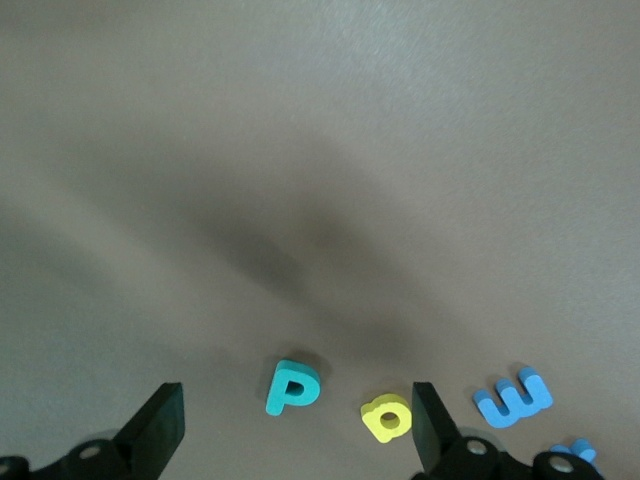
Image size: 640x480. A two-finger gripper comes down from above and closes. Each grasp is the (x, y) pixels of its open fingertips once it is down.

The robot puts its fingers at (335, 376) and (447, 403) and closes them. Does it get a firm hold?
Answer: No

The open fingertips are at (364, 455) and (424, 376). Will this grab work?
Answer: Yes

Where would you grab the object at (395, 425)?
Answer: [[327, 400], [437, 424]]

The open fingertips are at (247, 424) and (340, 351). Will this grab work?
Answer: Yes

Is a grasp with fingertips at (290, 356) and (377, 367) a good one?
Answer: No

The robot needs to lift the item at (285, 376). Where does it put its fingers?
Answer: [[251, 378], [335, 397]]

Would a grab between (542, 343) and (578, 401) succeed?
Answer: No

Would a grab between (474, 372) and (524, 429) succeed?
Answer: Yes

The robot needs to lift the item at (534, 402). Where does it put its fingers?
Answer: [[494, 365], [526, 424]]

